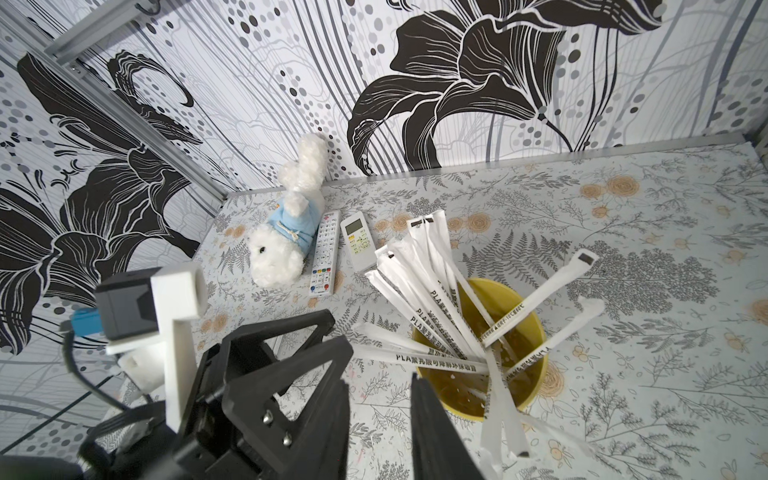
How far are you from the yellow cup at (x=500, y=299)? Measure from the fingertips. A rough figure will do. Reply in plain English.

About 0.21 m from the yellow cup at (x=500, y=299).

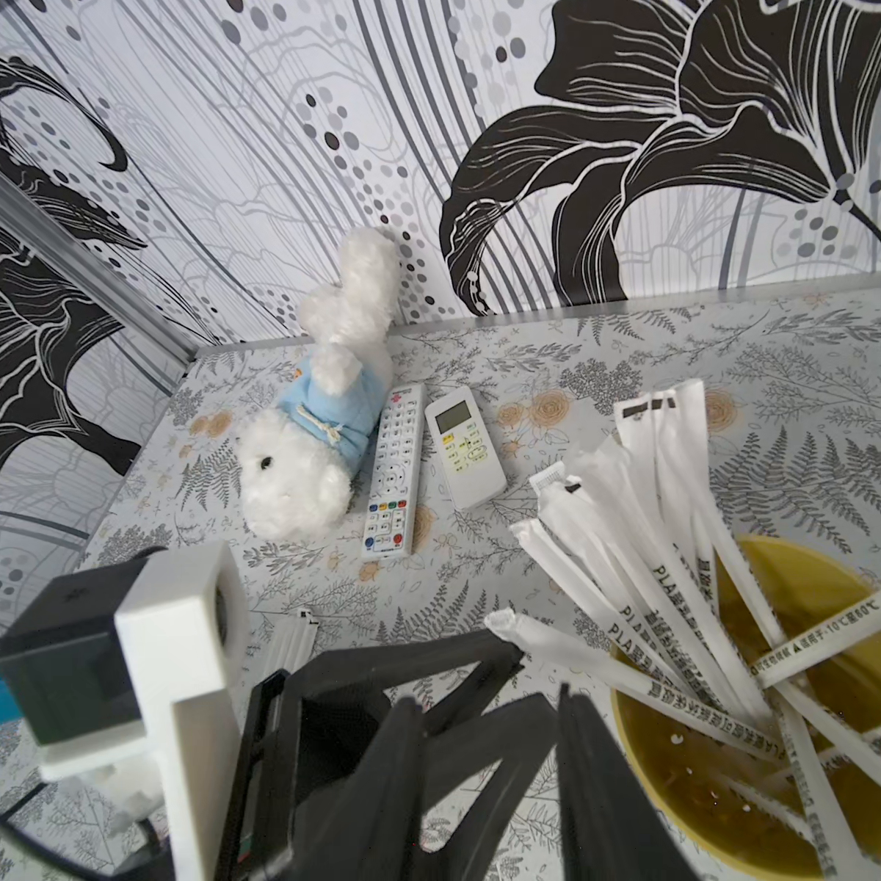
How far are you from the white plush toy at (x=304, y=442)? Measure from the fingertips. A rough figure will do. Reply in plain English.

About 0.40 m from the white plush toy at (x=304, y=442).

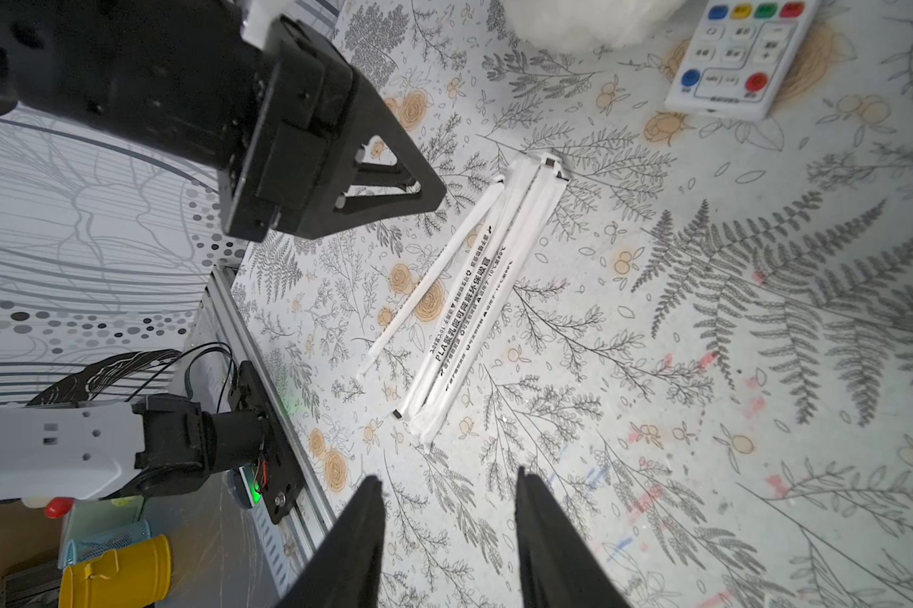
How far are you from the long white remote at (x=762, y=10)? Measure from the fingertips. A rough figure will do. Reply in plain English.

About 0.26 m from the long white remote at (x=762, y=10).

